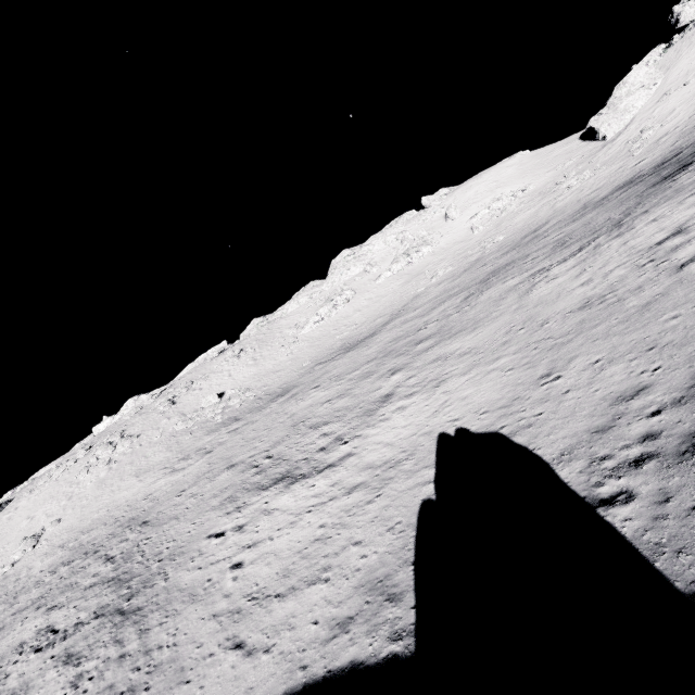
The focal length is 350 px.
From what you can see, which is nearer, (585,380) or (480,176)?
(585,380)

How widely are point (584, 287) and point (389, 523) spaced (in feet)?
49.3

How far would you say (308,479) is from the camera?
1805 cm

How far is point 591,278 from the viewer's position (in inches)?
702

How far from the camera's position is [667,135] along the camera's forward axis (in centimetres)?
3891

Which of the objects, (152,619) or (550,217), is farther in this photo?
(550,217)

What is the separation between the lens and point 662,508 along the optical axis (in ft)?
23.6

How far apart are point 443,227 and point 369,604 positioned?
63.4 m

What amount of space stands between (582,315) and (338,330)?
3871cm

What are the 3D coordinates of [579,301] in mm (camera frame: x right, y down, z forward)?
(11238, -2237, 16844)

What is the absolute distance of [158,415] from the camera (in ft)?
158

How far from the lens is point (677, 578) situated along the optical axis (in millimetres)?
6043

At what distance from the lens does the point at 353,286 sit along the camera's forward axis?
213 ft

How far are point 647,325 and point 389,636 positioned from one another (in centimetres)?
1293

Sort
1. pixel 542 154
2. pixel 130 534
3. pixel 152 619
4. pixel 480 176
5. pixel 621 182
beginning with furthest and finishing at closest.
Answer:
pixel 480 176 > pixel 542 154 > pixel 621 182 > pixel 130 534 > pixel 152 619

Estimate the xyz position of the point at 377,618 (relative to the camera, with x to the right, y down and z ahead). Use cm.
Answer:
(78, 704, 902)

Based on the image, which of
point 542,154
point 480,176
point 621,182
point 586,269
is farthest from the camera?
point 480,176

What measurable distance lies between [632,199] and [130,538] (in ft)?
134

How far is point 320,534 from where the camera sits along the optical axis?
1370 cm

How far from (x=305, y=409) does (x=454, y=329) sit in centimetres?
1298

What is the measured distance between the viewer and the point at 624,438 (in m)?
9.25

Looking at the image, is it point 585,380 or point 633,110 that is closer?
point 585,380

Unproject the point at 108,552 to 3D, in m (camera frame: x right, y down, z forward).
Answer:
(-15.50, 13.25, 22.50)
